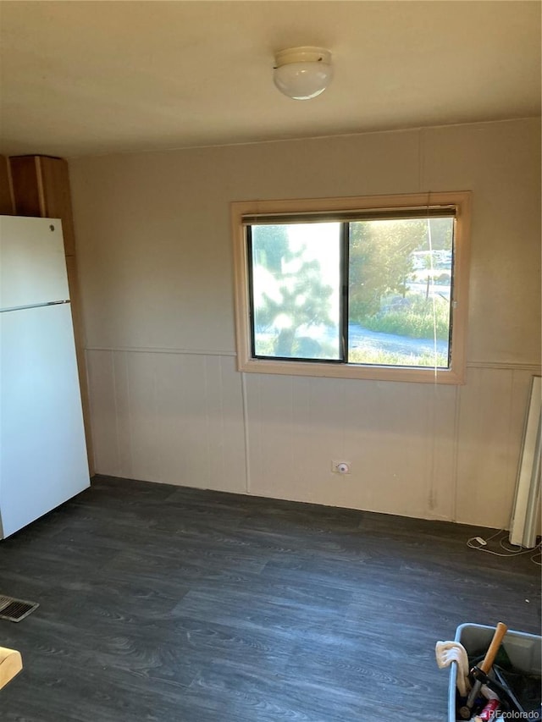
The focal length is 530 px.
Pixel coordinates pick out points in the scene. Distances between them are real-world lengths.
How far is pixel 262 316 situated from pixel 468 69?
6.24ft

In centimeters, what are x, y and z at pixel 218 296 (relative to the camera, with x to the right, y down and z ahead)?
(-34, -42, 350)

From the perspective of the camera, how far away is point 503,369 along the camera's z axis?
2.98 m

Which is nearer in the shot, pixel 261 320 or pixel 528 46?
pixel 528 46

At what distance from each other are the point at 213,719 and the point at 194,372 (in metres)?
2.16

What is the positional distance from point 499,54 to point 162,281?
243 centimetres

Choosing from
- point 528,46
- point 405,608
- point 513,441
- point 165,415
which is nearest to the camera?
point 528,46

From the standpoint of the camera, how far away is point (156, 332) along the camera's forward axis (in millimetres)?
3715

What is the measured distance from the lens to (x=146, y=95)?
7.06 ft

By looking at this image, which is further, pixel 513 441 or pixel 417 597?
pixel 513 441

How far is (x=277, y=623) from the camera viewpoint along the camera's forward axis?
2.42 m

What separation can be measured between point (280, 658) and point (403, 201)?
239 centimetres

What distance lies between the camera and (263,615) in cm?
248

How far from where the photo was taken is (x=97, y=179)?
3.63 metres

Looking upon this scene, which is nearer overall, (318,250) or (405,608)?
(405,608)

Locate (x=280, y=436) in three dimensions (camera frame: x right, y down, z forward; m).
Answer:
(0.06, 0.50, 3.54)

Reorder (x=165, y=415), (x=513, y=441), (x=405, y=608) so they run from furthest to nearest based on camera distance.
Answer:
(x=165, y=415), (x=513, y=441), (x=405, y=608)

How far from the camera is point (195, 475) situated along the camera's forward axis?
12.6 ft

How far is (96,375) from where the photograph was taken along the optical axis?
13.0 feet

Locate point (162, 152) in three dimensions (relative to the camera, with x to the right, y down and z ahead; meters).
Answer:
(-0.70, -1.35, 3.43)

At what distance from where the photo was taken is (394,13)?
4.75 feet

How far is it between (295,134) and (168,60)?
54.1 inches

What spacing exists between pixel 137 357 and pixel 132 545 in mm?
1314
